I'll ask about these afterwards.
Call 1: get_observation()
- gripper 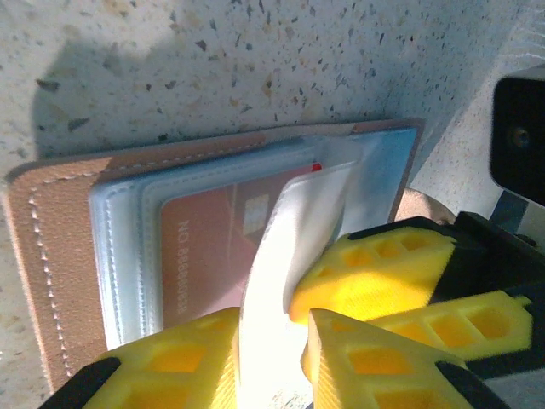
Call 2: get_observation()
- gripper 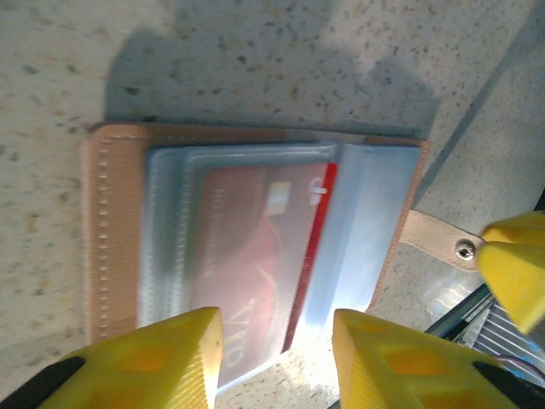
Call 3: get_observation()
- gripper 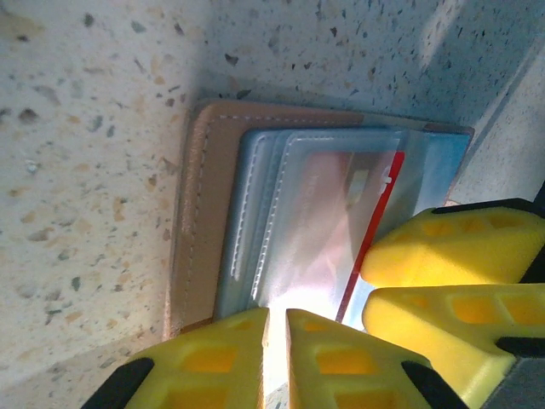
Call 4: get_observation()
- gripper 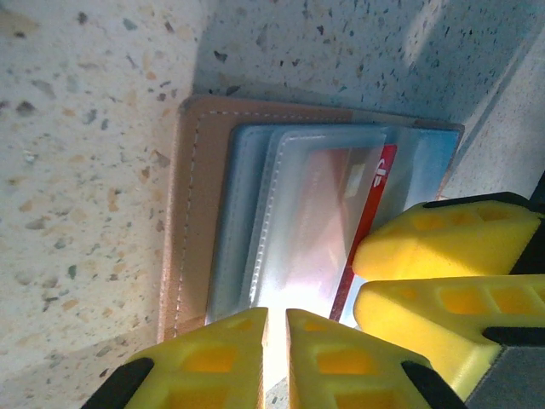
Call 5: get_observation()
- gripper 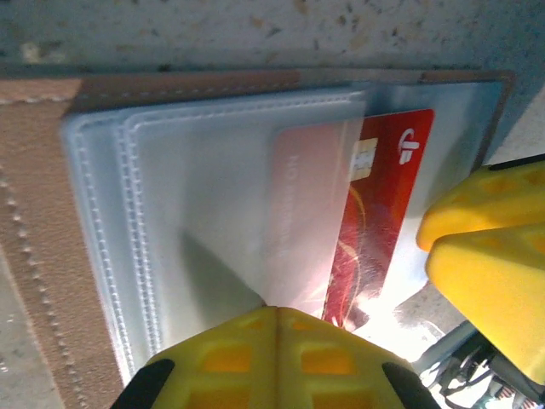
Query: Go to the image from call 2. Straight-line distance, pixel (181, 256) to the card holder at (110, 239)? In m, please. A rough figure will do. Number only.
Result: 0.02
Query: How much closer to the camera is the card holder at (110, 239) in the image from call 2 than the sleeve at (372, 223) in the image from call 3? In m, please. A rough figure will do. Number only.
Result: 0.04
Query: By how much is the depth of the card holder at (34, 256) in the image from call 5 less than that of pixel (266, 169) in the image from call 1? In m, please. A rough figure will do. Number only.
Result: 0.04
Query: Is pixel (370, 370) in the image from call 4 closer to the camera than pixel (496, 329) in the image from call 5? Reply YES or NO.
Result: YES.
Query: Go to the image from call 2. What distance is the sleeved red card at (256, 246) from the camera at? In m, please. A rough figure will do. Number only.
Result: 0.10
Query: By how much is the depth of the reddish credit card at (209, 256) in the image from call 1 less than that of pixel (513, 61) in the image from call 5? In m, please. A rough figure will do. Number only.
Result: 0.04
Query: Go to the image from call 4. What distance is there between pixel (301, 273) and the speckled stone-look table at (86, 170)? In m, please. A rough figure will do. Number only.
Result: 0.07
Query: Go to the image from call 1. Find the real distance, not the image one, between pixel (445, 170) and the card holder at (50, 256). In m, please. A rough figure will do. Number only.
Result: 0.26
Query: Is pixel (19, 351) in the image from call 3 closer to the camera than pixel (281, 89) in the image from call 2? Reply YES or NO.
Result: YES.
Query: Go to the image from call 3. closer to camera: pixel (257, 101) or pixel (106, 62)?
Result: pixel (106, 62)
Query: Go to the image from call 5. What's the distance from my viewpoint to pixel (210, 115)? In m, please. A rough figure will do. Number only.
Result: 0.06
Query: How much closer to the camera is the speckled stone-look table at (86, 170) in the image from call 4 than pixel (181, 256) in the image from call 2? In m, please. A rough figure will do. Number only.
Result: 0.03
